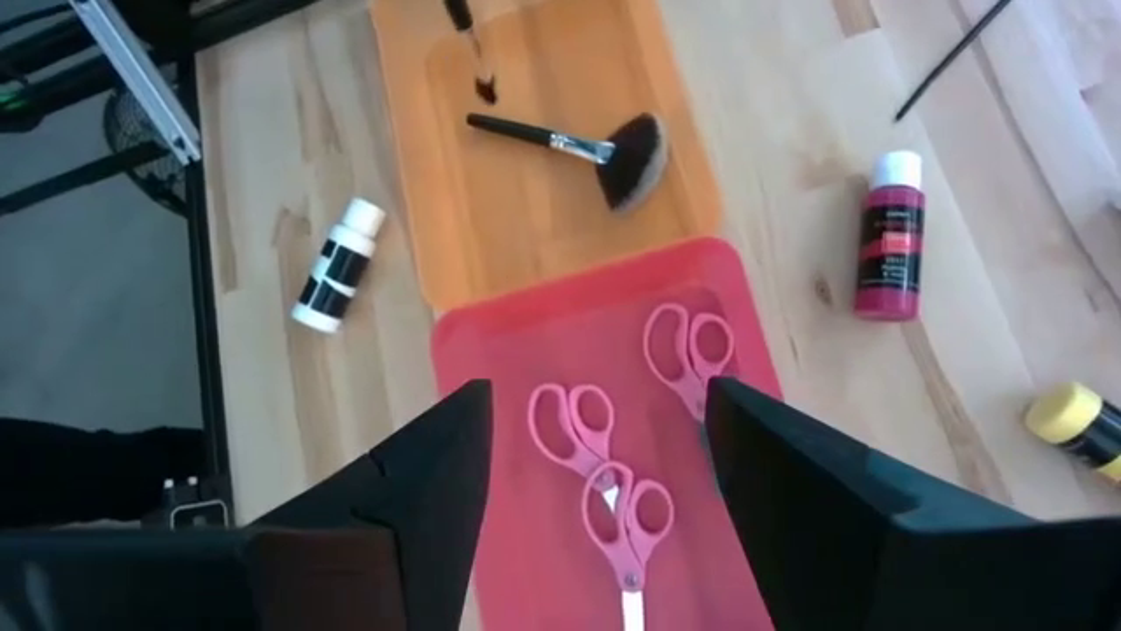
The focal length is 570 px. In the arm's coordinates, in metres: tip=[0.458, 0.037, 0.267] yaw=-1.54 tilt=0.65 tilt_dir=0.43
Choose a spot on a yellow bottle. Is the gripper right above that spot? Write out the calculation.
Yellow bottle: pixel (1072, 418)
Going straight down, the gripper lands at: (696, 434)
Gap right in the picture ~ 0.190 m
Gap up in the picture ~ 0.006 m
Picture right, in the arm's axes = (cos(yaw), sin(yaw)) = (cos(-1.54), sin(-1.54)) = (0.031, -1.000)
Picture up, in the arm's axes = (-sin(yaw), cos(yaw)) = (1.000, 0.031)
Move = gap right * picture right + gap up * picture up = 0.190 * (0.031, -1.000) + 0.006 * (1.000, 0.031) = (0.012, -0.190) m
Target = tip + move = (0.458, 0.037) + (0.012, -0.190) = (0.470, -0.153) m
Length of the move = sqrt(0.012**2 + (-0.190)**2) = 0.190 m
Lined up (within 0.02 m)? 0.190 >= 0.02, so no
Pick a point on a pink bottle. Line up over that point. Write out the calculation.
Pink bottle: pixel (892, 237)
Going straight down, the gripper lands at: (696, 434)
Gap right in the picture ~ 0.117 m
Gap up in the picture ~ 0.109 m
Picture right, in the arm's axes = (cos(yaw), sin(yaw)) = (cos(-1.54), sin(-1.54)) = (0.031, -1.000)
Picture up, in the arm's axes = (-sin(yaw), cos(yaw)) = (1.000, 0.031)
Move = gap right * picture right + gap up * picture up = 0.117 * (0.031, -1.000) + 0.109 * (1.000, 0.031) = (0.113, -0.114) m
Target = tip + move = (0.458, 0.037) + (0.113, -0.114) = (0.571, -0.077) m
Length of the move = sqrt(0.113**2 + (-0.114)**2) = 0.161 m
Already lined up (within 0.02 m)? 0.161 >= 0.02, so no
